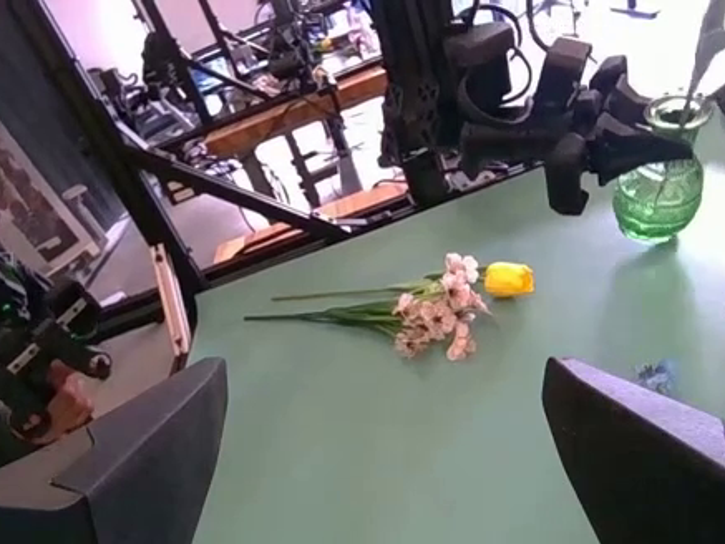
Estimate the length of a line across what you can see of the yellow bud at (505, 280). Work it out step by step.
Physical size ≈ 4.5 cm
Endpoints: (485, 280), (533, 280)
Apparent size = 533 - 485 = 48 px
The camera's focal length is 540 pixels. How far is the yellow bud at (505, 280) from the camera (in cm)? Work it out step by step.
Distance = focal length × physical size / apparent size = 540 × 4.5 / 48 = 50.6 cm
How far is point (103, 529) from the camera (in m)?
0.062
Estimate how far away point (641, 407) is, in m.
0.081
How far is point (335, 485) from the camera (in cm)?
42.5
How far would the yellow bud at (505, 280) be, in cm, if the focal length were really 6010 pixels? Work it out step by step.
Distance = focal length × physical size / apparent size = 6010 × 4.5 / 48 = 563.4 cm
